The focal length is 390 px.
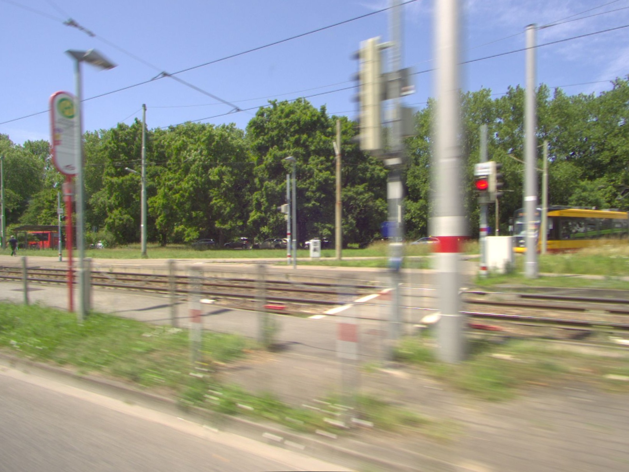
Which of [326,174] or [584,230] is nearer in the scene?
[584,230]

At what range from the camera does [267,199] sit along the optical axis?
132ft

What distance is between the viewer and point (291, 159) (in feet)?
53.5

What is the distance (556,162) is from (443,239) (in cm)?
6575

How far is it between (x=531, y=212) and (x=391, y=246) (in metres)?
8.35

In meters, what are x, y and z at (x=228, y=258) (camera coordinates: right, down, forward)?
(-5.93, 1.47, 26.55)

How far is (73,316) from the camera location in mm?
5670

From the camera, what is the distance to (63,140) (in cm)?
661

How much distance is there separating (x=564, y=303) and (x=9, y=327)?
10.9 m

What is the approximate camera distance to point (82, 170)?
571 centimetres

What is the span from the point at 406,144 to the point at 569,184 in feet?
201

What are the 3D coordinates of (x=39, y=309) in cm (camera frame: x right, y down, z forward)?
(-469, 120, 647)

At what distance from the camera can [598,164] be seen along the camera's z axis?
5912 centimetres

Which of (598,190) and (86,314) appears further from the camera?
(598,190)

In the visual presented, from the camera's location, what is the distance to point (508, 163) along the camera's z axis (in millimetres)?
52936

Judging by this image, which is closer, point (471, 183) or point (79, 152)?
point (79, 152)

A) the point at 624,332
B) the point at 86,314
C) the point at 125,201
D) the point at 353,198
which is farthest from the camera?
the point at 125,201

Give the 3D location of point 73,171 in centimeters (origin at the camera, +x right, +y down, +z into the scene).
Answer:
(-426, -109, 674)

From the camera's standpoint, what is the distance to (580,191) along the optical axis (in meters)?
54.2

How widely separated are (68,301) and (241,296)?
3.86 m

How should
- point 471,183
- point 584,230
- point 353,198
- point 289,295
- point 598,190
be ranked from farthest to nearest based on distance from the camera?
point 598,190 > point 471,183 > point 353,198 > point 584,230 > point 289,295

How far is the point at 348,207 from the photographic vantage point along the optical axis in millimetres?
40846

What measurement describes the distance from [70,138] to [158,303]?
11.0 ft
